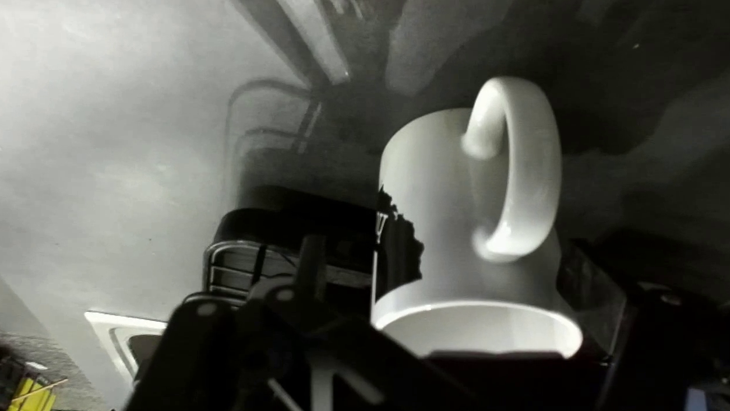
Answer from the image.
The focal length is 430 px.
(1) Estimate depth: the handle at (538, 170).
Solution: Roughly 146mm
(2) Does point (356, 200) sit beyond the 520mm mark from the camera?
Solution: No
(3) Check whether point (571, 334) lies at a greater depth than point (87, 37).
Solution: No
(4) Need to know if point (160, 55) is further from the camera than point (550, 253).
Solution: Yes
